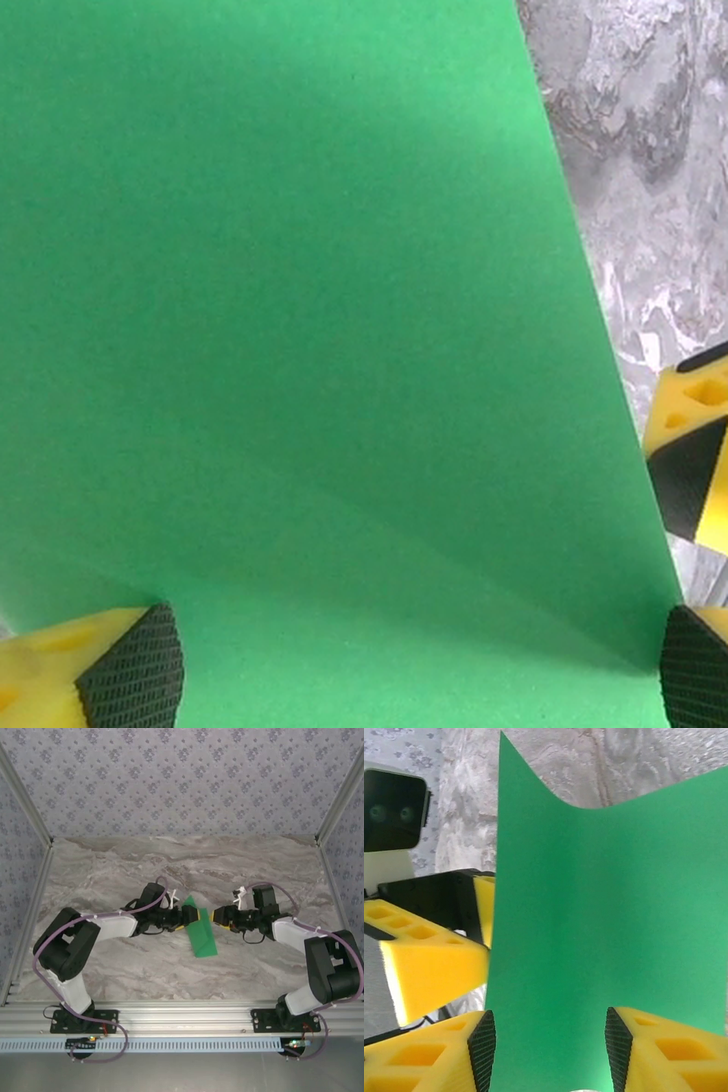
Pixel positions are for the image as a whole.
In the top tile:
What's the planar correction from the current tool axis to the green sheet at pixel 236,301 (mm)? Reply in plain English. To face the green sheet at pixel 236,301 head-on, the hand should translate 20 millimetres left and 45 millimetres up.
